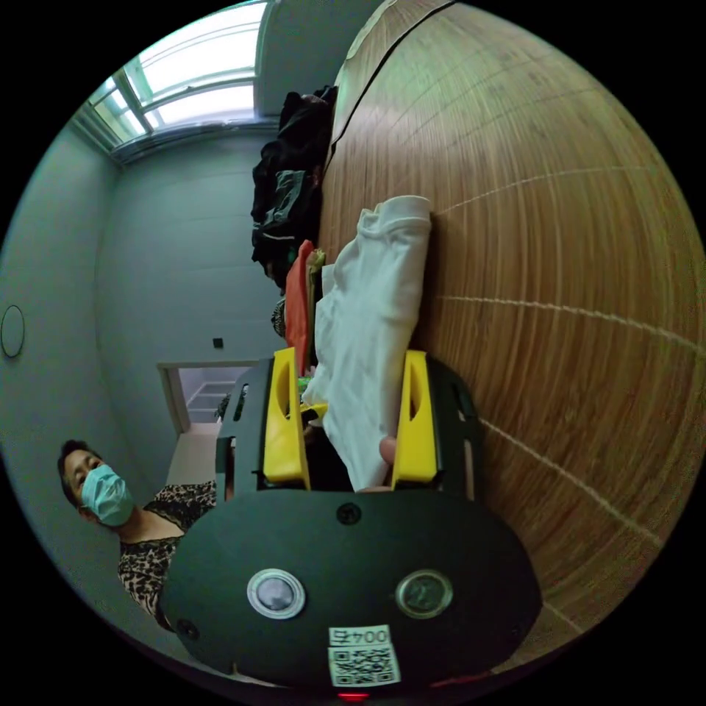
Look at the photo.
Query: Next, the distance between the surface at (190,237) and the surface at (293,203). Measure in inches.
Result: 75.0in
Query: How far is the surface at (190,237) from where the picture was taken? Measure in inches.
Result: 60.0in
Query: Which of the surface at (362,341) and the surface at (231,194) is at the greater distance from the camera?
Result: The surface at (231,194)
